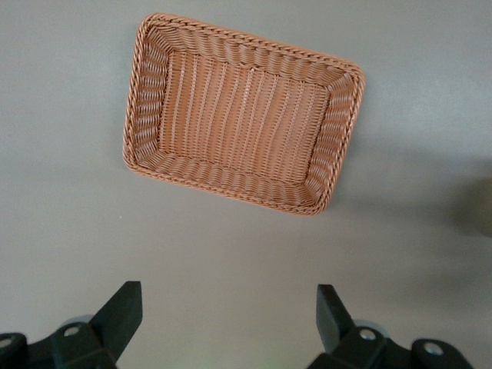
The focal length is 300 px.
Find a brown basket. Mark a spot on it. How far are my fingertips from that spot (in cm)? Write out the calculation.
Where the fingertips would meet: pixel (229, 300), depth ≈ 16.4 cm
Brown basket: pixel (240, 115), depth ≈ 51.0 cm
Ahead = object depth - fingertip depth = 51.0 - 16.4 = 34.6 cm
Right of the fingertips ≈ -0.4 cm
Down from the fingertips ≈ -18.6 cm
Distance = √(ahead² + right² + down²) = √(34.6² + (-0.4)² + (-18.6)²) = 39.3 cm
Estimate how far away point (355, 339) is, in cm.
10.2
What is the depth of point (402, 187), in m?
0.53
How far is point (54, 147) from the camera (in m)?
0.54
